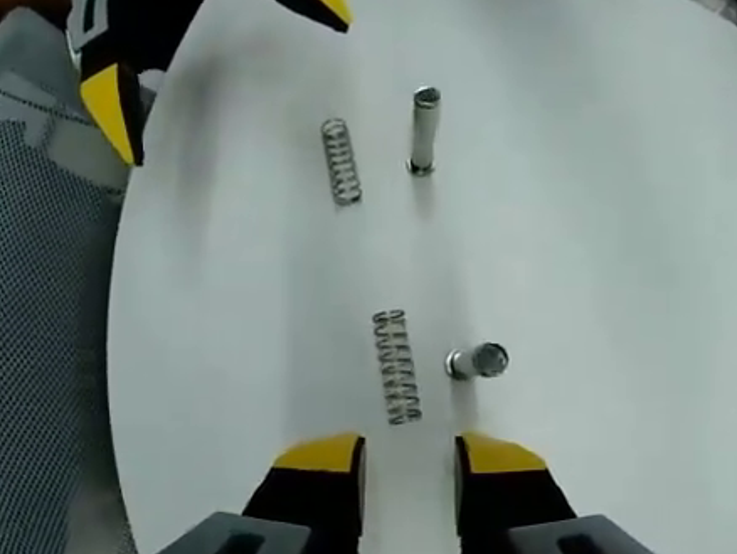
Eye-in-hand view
**Question:** How far does the camera sit from the spot at pixel x=374, y=487?
1. 29.5 cm 2. 14.6 cm 3. 3.6 cm 4. 7.3 cm
**Answer:** 2

**Question:** What is the depth value of the spot at pixel x=190, y=475?
1. 26.8 cm 2. 15.3 cm
**Answer:** 2

**Question:** distance from camera to the spot at pixel x=261, y=81?
1. 41.8 cm 2. 22.3 cm 3. 11.9 cm
**Answer:** 2

**Question:** Of the two, the spot at pixel x=423, y=54 and the spot at pixel x=246, y=431, which one is farther back?
1. the spot at pixel x=423, y=54 2. the spot at pixel x=246, y=431
**Answer:** 1

**Question:** Which is farther from the spot the photo was taken from, the spot at pixel x=424, y=245 or the spot at pixel x=399, y=34?
1. the spot at pixel x=424, y=245 2. the spot at pixel x=399, y=34
**Answer:** 2

**Question:** How far off is the spot at pixel x=424, y=245 from the spot at pixel x=261, y=81?
1. 17.0 cm 2. 4.5 cm 3. 2.3 cm 4. 8.8 cm
**Answer:** 1

